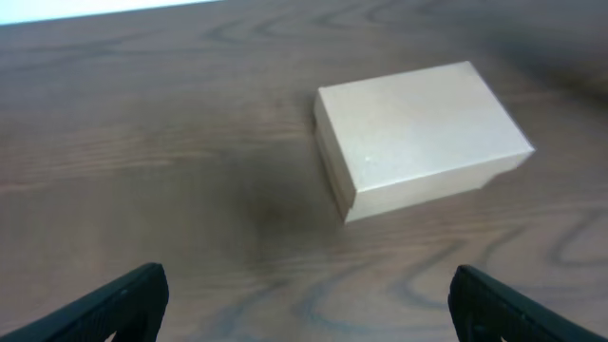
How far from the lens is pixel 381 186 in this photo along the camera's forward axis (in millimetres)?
294

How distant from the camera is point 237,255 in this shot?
14.25 inches

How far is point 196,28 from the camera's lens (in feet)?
1.80

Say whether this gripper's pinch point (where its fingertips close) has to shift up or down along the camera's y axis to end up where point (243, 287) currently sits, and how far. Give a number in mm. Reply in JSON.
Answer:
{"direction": "down", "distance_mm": 97}

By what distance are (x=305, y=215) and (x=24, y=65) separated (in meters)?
0.53

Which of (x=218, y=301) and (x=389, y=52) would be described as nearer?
(x=218, y=301)

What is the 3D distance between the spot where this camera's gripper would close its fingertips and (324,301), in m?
0.27

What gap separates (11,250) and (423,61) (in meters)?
0.63

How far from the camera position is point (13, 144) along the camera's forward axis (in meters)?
0.43

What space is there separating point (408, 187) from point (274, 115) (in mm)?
233

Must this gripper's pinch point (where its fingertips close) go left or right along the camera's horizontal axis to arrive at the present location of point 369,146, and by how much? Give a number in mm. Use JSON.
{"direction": "right", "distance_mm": 65}

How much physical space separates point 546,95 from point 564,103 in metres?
0.03

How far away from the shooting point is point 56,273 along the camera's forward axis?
0.35 m

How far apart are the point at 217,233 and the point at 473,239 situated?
31.2 centimetres

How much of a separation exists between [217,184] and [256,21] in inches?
13.06

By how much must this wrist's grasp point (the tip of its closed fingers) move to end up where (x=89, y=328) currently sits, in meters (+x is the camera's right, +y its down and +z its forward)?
(-0.044, -0.001, -0.031)

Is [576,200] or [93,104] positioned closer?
[576,200]

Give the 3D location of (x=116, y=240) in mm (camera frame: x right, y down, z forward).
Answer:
(-228, 84, 368)

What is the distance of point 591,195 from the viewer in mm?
403

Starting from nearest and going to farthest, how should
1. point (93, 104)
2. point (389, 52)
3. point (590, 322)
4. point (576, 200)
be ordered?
point (590, 322) < point (576, 200) < point (93, 104) < point (389, 52)

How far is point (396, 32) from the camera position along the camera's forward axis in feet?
1.81

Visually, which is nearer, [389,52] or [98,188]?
[98,188]

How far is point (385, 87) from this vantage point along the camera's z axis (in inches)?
13.83

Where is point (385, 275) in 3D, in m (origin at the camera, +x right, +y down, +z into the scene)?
(0.091, 0.119, 0.353)

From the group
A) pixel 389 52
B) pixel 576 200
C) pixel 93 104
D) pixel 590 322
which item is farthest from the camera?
pixel 389 52

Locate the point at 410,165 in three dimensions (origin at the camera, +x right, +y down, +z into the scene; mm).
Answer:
(103, -5, 302)

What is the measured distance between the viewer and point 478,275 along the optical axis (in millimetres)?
83
